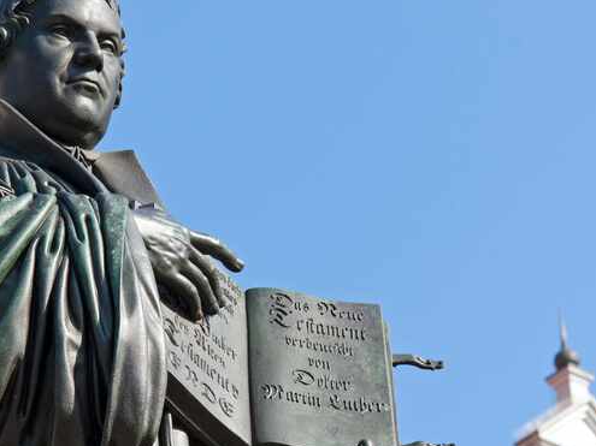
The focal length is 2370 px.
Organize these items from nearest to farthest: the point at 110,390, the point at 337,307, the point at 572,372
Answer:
the point at 110,390, the point at 337,307, the point at 572,372

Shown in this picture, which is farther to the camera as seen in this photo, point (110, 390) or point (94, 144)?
point (94, 144)

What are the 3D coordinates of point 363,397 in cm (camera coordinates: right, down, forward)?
(20, 54, 737)

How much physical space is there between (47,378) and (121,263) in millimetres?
438

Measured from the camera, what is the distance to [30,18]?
25.0 feet

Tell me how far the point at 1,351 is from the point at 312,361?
51.0 inches

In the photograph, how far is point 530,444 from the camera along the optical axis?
2939 centimetres

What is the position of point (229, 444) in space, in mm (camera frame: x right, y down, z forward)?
(-204, 657, 7042)

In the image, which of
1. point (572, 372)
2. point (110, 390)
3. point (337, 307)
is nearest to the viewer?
point (110, 390)

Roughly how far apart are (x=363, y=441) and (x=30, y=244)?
1.24 meters

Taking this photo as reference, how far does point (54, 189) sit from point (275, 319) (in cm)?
81

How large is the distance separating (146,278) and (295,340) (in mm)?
820

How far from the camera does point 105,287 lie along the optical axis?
6.61m

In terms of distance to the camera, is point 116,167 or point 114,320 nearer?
point 114,320

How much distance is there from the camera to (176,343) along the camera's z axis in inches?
271

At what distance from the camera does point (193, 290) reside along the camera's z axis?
705cm

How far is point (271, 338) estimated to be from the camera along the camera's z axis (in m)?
7.37

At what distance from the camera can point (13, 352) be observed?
21.0 feet

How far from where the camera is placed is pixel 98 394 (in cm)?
643

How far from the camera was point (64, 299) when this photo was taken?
656 centimetres

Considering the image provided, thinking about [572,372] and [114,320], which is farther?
[572,372]

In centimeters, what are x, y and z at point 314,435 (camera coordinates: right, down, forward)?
(5, 64, 714)

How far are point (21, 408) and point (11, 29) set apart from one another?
165cm
